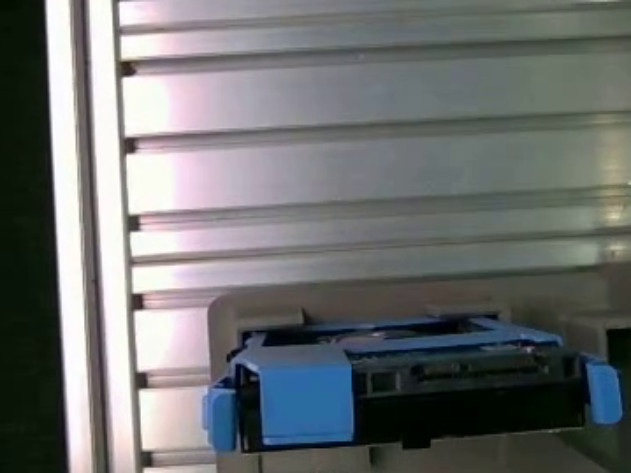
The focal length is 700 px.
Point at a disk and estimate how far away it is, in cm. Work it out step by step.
Location: (406, 389)
Opposite edges: (206, 394), (617, 371)
Span in the image = √((617 - 206)² + (394 - 371)²) = 412 px
Physical span ≈ 11.4 cm
Depth = focal length · physical span / span in the image = 700 · 11.4 / 412 = 19.4 cm
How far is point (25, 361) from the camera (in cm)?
115.1
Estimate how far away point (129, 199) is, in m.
0.354
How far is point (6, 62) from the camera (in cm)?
116.7
